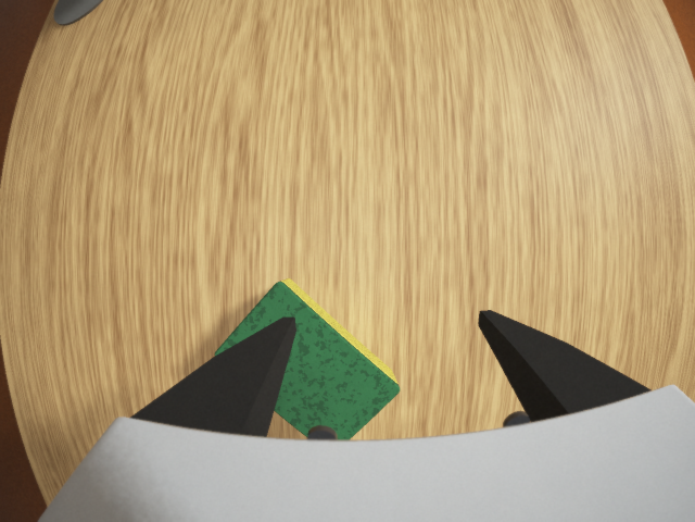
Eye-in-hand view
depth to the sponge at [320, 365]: 195mm
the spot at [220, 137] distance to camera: 229mm
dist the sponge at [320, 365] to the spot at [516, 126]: 229mm
